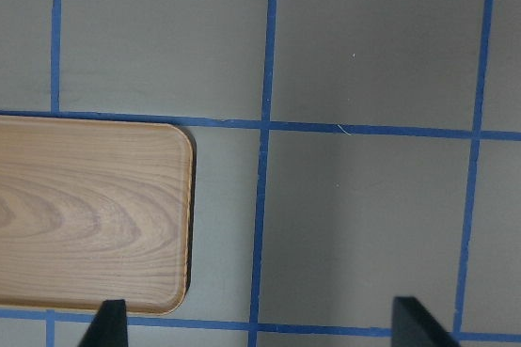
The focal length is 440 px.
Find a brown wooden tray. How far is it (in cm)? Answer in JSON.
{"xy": [52, 212], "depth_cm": 51.2}
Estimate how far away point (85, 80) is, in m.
0.502
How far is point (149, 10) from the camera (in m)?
0.495
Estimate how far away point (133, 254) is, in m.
0.514
